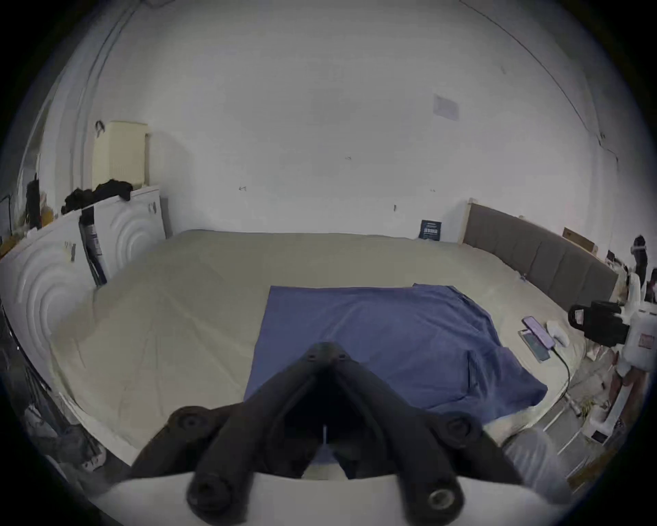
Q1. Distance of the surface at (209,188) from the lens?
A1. 1.051 m

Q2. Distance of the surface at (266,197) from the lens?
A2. 1.114 m

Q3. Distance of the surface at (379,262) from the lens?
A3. 0.806 m

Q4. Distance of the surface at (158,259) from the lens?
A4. 0.675 m

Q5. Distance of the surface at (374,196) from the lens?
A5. 1.157 m

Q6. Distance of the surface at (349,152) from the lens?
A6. 1.034 m

